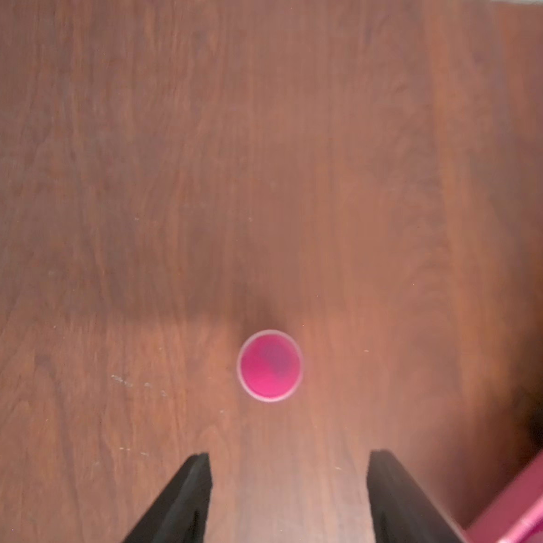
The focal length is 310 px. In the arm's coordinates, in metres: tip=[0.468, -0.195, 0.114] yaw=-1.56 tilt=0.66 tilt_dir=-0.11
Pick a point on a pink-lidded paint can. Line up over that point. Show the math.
Pink-lidded paint can: at (270, 366)
Spot straight below the gripper: (279, 401)
Error right in the picture ≈ -0.007 m
Error up in the picture ≈ 0.021 m
Picture right, in the arm's axes = (cos(yaw), sin(yaw)) = (cos(-1.56), sin(-1.56)) = (0.011, -1.000)
Picture up, in the arm's axes = (-sin(yaw), cos(yaw)) = (1.000, 0.011)
Move = error right * picture right + error up * picture up = -0.007 * (0.011, -1.000) + 0.021 * (1.000, 0.011) = (0.021, 0.007) m
Goal = tip + move = (0.468, -0.195) + (0.021, 0.007) = (0.489, -0.188) m
Distance to move = sqrt(0.021^2 + 0.007^2) = 0.022 m
Lined up to begin with (within 0.02 m)? 0.022 >= 0.02, so no
